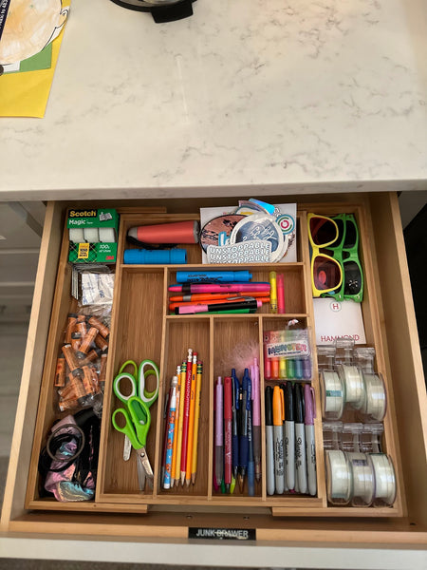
Please report the distance between the lens and the bamboo drawer organizer.
The range from the camera to the bamboo drawer organizer is 72.5 cm.
Determine the length of the pair of scissors at pixel 138,393.
In the real world, the longest dimension of the pair of scissors at pixel 138,393 is about 13.9 cm.
Estimate the pair of scissors at pixel 138,393's real width, not how big it looks in the image.
The pair of scissors at pixel 138,393 is approximately 5.9 cm in width.
Work out how long the yellow pencil at pixel 191,420 is.
The length of the yellow pencil at pixel 191,420 is about 17.7 cm.
Width across the yellow pencil at pixel 191,420, please.
A grasp on the yellow pencil at pixel 191,420 requires a jaw opening of about 0.8 cm.
What distance is the pair of scissors at pixel 138,393 from the camera at?
Along the camera's viewing axis, the pair of scissors at pixel 138,393 is 72.7 cm out.
